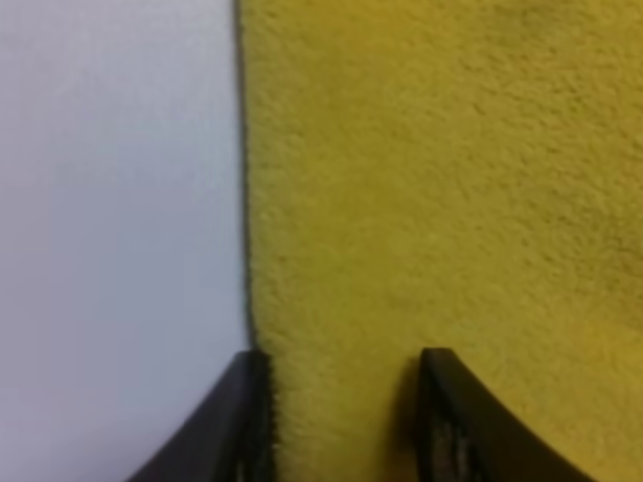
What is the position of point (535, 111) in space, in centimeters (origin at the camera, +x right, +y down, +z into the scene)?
(4.0, -2.4, 11.9)

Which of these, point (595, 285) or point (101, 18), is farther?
point (595, 285)

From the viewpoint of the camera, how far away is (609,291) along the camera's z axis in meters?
0.126

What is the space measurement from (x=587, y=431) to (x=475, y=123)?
0.065 m

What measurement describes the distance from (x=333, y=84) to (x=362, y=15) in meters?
0.013

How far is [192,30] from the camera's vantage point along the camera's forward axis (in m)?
0.106

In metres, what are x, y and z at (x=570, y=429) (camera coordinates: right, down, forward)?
(0.049, 0.037, 0.128)

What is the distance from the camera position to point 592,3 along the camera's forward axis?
117 millimetres

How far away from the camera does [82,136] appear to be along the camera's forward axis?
0.105 metres

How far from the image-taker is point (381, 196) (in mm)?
115

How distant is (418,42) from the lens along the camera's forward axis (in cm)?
11.3

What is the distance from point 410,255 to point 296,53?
0.041 m

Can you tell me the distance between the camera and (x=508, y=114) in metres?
0.118

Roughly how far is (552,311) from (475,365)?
1.9 centimetres

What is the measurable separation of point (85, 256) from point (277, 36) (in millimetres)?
49

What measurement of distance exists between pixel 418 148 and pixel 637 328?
58mm

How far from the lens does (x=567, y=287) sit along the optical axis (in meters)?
0.125

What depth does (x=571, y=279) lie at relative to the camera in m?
0.125

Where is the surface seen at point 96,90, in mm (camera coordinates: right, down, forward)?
(-37, -25, 104)
